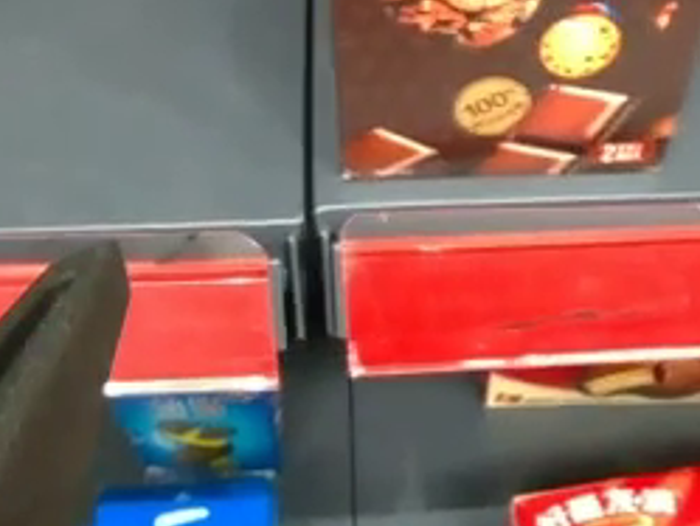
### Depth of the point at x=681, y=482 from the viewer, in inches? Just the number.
20.2

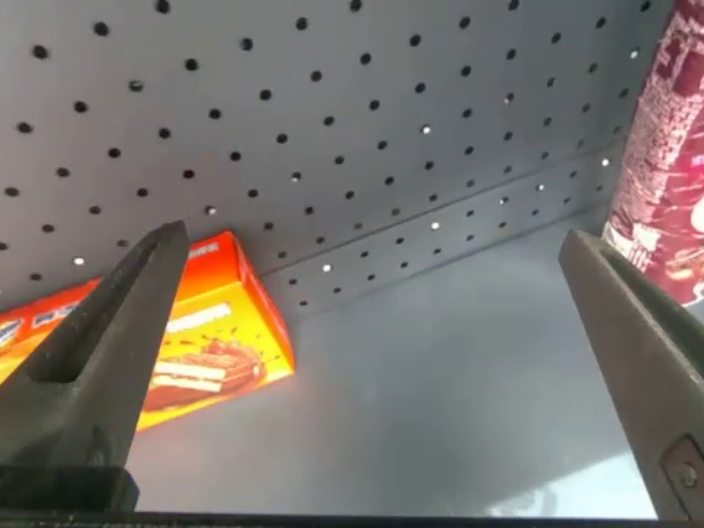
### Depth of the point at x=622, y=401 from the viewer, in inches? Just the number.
4.0

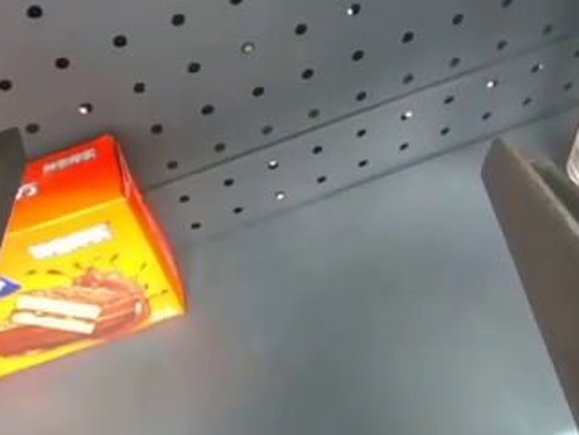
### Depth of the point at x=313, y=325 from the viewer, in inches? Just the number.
11.9

